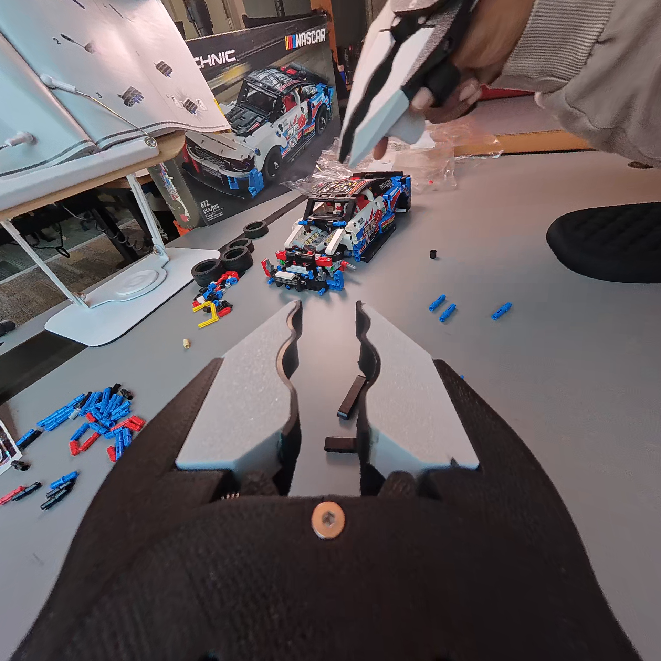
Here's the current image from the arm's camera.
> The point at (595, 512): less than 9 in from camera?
Yep.
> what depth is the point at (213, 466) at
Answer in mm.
~63 mm.
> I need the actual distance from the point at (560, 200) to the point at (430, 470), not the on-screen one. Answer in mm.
~482 mm.
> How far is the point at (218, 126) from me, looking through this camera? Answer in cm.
~46.2 cm.
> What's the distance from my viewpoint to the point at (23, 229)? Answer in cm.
~117.9 cm.
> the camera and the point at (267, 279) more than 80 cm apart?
Nope.
